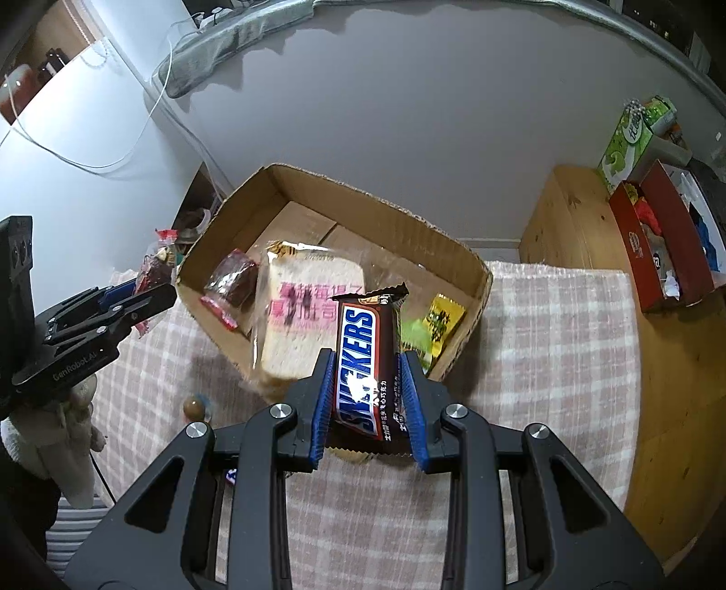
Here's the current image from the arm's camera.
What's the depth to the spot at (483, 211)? 0.787 meters.
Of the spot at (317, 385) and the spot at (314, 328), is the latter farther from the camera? Yes.
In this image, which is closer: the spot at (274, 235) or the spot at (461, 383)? The spot at (461, 383).
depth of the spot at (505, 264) 0.241 meters.
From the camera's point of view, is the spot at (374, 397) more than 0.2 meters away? No.
